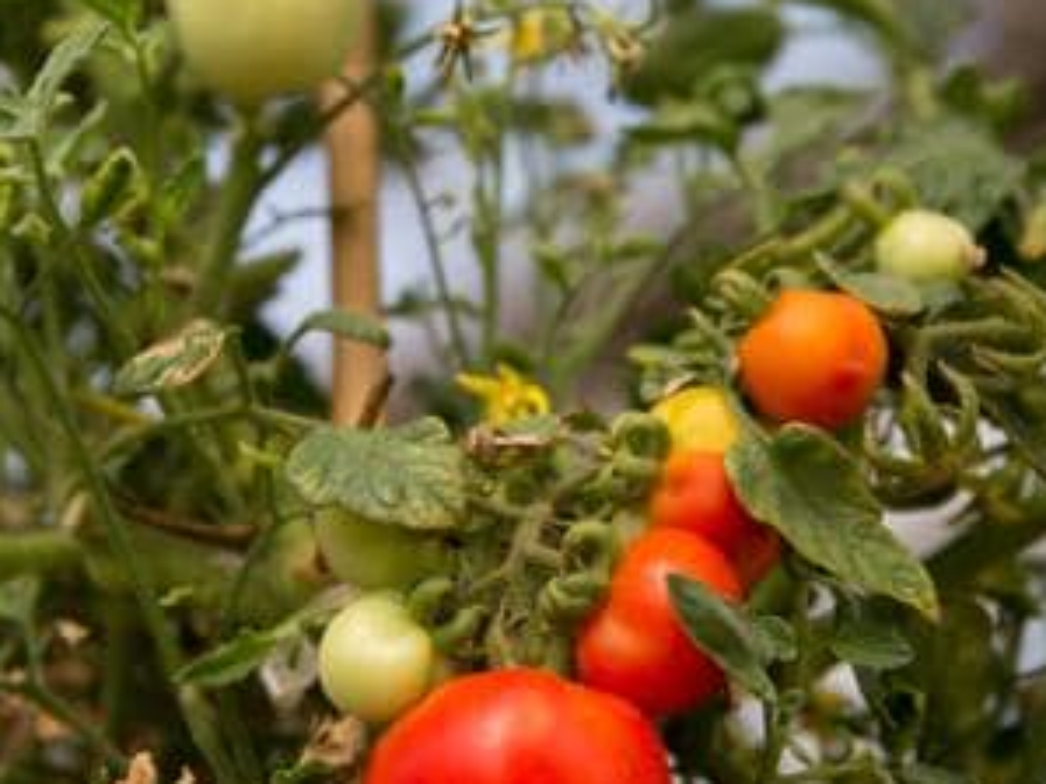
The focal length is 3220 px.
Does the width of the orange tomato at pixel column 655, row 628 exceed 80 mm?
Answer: Nope
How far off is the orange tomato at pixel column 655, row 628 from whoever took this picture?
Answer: 635 mm
